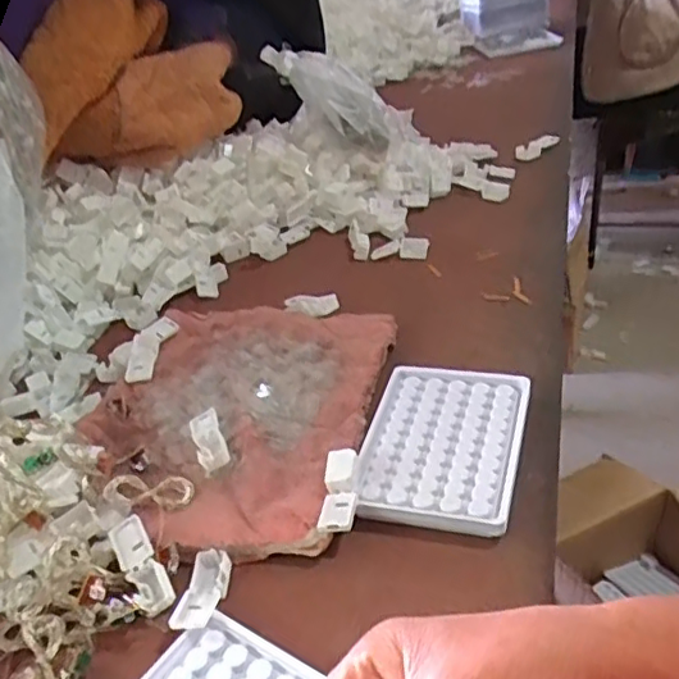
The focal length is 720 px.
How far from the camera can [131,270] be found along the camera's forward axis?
68.8 centimetres

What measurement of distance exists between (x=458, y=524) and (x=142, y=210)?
0.505 metres

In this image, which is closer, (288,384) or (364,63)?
(288,384)

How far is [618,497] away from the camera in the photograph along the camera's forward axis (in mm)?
1089

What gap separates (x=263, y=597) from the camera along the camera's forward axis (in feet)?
1.293

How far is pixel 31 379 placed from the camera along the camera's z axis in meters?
0.589

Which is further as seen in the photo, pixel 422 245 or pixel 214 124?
pixel 214 124

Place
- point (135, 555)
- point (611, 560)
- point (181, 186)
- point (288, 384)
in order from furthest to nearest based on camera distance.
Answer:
point (611, 560), point (181, 186), point (288, 384), point (135, 555)

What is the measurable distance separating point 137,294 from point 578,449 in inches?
39.25

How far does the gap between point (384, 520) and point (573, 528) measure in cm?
74.5

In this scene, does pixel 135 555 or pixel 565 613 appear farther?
pixel 135 555

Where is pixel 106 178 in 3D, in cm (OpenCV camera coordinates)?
(-24.2, -16.7, 75.3)

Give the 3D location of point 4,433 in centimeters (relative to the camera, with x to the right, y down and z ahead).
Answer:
(-20.7, 5.8, 44.7)

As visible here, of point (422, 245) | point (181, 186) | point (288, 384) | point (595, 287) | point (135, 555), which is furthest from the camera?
point (595, 287)

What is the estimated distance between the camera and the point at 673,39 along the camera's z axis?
143.6cm

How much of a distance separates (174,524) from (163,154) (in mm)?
455

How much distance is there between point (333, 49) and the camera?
46.90 inches

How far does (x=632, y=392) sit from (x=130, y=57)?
1171mm

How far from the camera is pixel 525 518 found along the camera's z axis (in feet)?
1.357

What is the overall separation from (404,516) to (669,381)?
124.9cm

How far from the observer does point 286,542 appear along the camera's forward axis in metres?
0.411

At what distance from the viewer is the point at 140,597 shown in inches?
15.66

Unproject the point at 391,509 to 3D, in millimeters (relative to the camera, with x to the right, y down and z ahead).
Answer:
(30, 97, 415)
